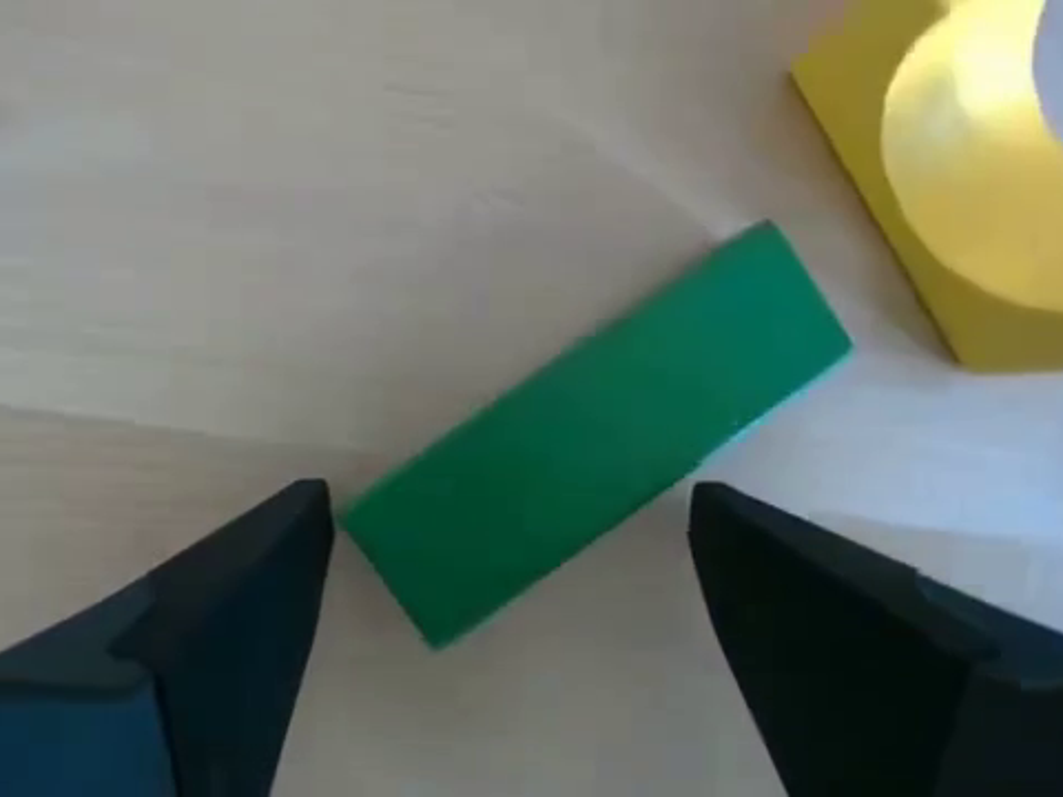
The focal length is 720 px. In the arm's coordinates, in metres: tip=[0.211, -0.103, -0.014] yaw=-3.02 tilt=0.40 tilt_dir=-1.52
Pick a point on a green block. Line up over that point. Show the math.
Green block: at (599, 432)
Where the gripper would land: (520, 512)
Gap right in the image ≈ 0.011 m
Gap up in the image ≈ 0.012 m
Image right, in the arm's axes = (cos(yaw), sin(yaw)) = (cos(-3.02), sin(-3.02)) = (-0.993, -0.121)
Image up, in the arm's axes = (-sin(yaw), cos(yaw)) = (0.121, -0.993)
Move = gap right × image right + gap up × image up = 0.011 × (-0.993, -0.121) + 0.012 × (0.121, -0.993) = (-0.009, -0.013) m
Goal = tip + move = (0.211, -0.103) + (-0.009, -0.013) = (0.202, -0.116) m
Length of the move = √((-0.009)² + (-0.013)²) = 0.016 m
Lined up before moving (within 0.02 m)? 0.016 < 0.02, so yes
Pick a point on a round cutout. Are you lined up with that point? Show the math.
Round cutout: at (1030, 275)
Where the gripper would land: (520, 512)
Gap right in the image ≈ 0.073 m
Gap up in the image ≈ 0.035 m
Image right, in the arm's axes = (cos(yaw), sin(yaw)) = (cos(-3.02), sin(-3.02)) = (-0.993, -0.121)
Image up, in the arm's axes = (-sin(yaw), cos(yaw)) = (0.121, -0.993)
Move = gap right × image right + gap up × image up = 0.073 × (-0.993, -0.121) + 0.035 × (0.121, -0.993) = (-0.068, -0.044) m
Goal = tip + move = (0.211, -0.103) + (-0.068, -0.044) = (0.143, -0.147) m
Length of the move = √((-0.068)² + (-0.044)²) = 0.081 m
Lined up (within 0.02 m)? 0.081 ≥ 0.02, so no
